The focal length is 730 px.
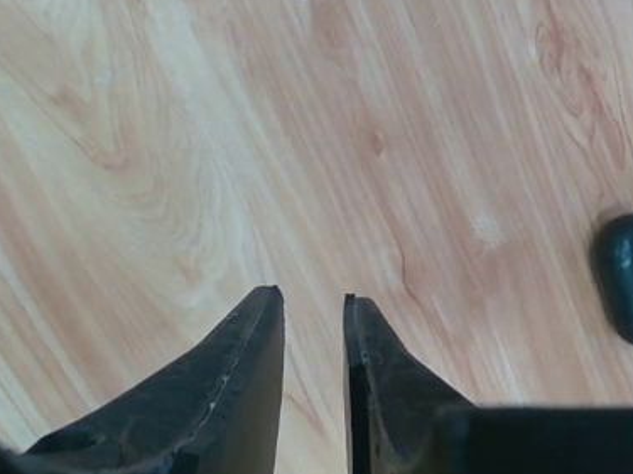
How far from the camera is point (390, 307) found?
30.3cm

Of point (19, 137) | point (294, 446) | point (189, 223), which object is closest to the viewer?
point (19, 137)

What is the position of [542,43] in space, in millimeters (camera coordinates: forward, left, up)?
(320, -102, 87)

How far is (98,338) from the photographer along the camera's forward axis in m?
0.259

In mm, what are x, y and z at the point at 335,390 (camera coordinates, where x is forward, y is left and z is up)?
(296, -8, -62)

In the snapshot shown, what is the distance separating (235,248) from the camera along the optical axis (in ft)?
0.902

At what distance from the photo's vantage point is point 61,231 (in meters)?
0.251

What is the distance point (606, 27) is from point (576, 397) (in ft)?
0.578

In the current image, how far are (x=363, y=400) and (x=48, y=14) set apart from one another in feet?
0.669

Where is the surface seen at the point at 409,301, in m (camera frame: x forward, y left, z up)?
(0.306, -0.040, -0.027)

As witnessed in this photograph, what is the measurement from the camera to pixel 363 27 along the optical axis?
287 mm

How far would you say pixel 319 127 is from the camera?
0.931ft

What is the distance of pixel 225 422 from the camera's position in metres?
0.087

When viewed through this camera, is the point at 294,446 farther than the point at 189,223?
Yes

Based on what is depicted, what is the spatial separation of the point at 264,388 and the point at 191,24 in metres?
0.175

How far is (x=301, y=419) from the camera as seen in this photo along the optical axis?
291 millimetres

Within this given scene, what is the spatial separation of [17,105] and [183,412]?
0.188 meters

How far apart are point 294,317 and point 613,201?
170mm

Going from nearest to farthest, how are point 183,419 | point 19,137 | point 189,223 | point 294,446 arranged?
point 183,419, point 19,137, point 189,223, point 294,446

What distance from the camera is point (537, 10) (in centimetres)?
31.7

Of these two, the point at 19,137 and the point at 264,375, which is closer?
the point at 264,375

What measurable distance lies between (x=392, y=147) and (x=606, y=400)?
6.77 inches

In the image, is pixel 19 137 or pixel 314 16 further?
pixel 314 16
